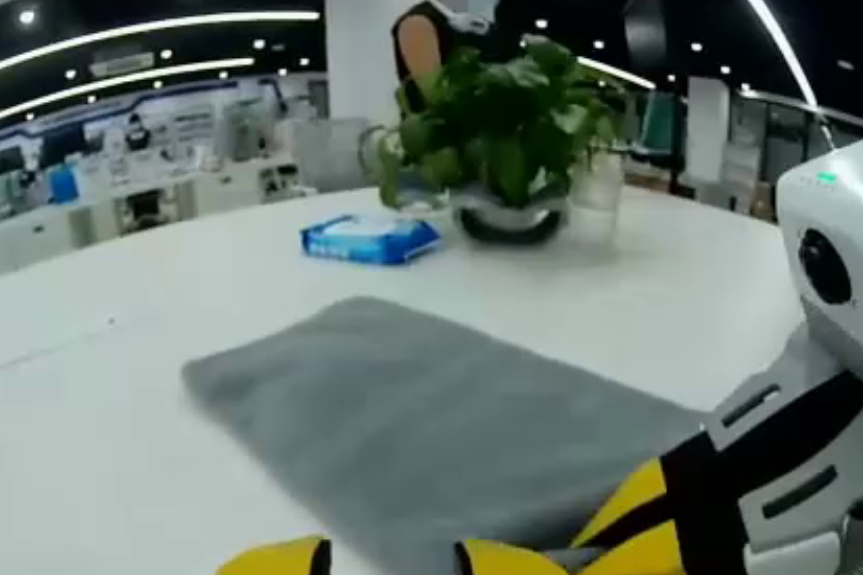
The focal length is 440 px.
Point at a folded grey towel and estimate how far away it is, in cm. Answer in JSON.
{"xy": [418, 421], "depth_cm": 26.4}
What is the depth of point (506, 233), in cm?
58.9
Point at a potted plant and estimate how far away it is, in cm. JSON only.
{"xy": [502, 122], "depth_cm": 49.2}
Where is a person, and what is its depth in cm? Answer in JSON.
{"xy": [452, 17], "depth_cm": 121.8}
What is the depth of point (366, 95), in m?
3.256
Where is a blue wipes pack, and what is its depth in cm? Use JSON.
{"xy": [370, 239], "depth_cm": 53.9}
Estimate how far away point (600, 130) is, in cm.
50.5
